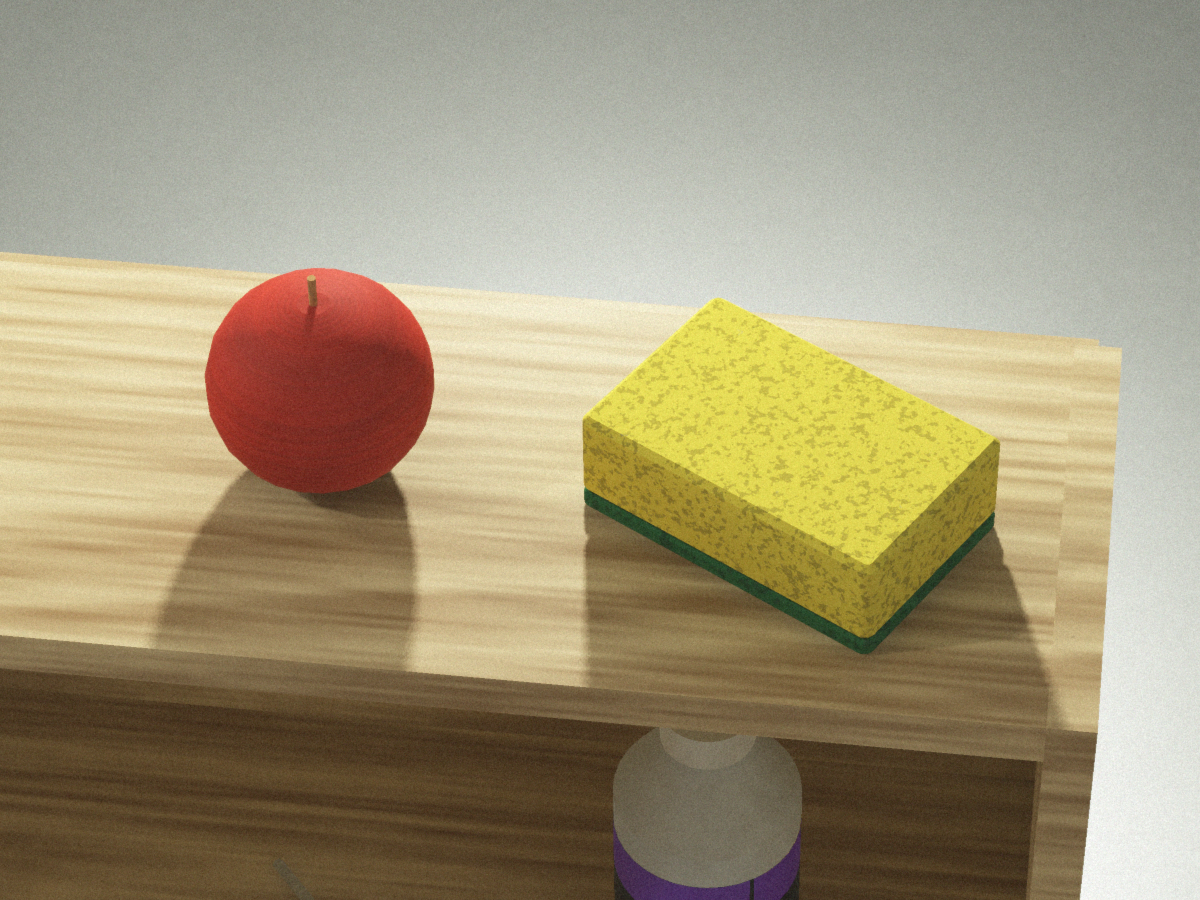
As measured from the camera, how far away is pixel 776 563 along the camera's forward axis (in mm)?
1217

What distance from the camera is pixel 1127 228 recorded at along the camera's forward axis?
1983mm

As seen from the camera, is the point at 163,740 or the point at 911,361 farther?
the point at 163,740

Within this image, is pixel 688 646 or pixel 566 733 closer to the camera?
pixel 688 646

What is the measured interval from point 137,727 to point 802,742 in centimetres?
23.3

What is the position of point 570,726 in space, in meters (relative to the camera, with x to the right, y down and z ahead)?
(-0.010, 0.096, 1.466)

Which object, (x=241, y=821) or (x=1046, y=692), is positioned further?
(x=241, y=821)

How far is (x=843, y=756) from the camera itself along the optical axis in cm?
145.9

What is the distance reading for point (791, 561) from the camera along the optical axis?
121.2cm

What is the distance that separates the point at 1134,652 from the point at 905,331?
51.3 centimetres

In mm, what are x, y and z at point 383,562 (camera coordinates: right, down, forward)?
(-64, 33, 1247)

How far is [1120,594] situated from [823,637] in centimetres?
61.5

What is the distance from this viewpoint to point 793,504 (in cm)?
121.1

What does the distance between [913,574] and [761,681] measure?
0.054 metres

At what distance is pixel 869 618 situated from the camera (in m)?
1.207

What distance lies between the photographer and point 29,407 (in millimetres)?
1295

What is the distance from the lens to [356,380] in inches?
48.25

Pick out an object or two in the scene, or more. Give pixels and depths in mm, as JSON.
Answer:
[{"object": "sponge", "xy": [790, 473], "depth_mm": 1220}]
